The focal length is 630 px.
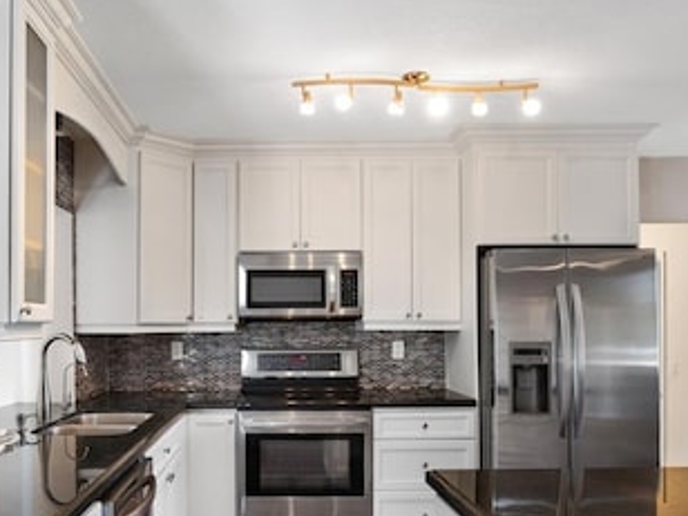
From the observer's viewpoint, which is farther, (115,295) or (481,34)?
(115,295)

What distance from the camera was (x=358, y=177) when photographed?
12.8 ft

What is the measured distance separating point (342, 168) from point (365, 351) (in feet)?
3.79

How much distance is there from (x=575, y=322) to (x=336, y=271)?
52.0 inches

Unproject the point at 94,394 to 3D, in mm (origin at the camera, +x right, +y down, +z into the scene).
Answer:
(-1479, 806, 3493)

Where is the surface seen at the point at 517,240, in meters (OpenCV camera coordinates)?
(0.96, -0.08, 3.75)

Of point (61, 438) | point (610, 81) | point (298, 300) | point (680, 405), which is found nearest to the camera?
point (61, 438)

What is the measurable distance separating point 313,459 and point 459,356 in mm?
1123

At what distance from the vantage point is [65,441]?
2058mm

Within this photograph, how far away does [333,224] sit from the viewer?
3845mm

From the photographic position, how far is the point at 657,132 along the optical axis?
398 cm

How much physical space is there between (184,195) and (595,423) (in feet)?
8.58

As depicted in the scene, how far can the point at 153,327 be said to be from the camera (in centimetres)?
351

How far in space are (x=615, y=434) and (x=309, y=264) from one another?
6.22ft

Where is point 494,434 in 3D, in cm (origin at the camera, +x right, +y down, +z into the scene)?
(79, 96, 340)

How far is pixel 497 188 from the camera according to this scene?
378cm

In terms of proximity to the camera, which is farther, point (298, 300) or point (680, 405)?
point (680, 405)

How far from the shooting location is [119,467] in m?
1.74

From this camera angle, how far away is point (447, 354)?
13.5 feet

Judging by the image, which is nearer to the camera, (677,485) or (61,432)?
(677,485)

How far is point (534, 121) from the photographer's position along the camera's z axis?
12.1ft

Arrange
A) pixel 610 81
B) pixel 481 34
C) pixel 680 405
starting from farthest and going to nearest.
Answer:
pixel 680 405, pixel 610 81, pixel 481 34

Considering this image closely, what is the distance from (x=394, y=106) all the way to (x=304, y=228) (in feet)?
3.75
